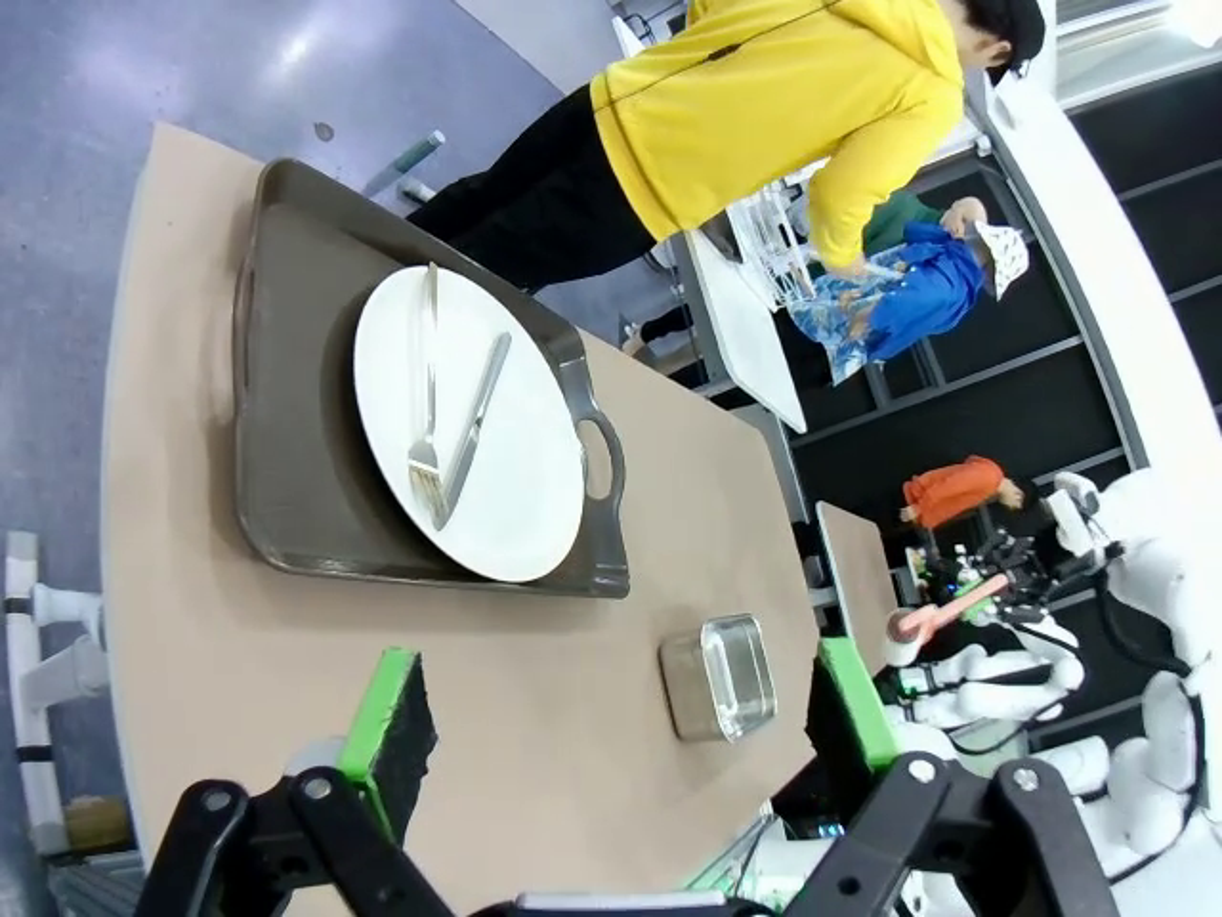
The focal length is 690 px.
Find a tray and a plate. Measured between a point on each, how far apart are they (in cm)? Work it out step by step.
Tray: at (319, 514), depth ~ 38.5 cm
Plate: at (516, 520), depth ~ 53.0 cm
Offset in the image plane ~ 10.0 cm
Depth offset = 53.0 - 38.5 = 14.5 cm
Distance = sqrt(offset in the image plane**2 + depth offset**2) = sqrt(10.0**2 + 14.5**2) = 17.6 cm
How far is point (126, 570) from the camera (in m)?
0.27
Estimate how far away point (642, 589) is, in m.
0.70
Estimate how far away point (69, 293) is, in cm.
101.0
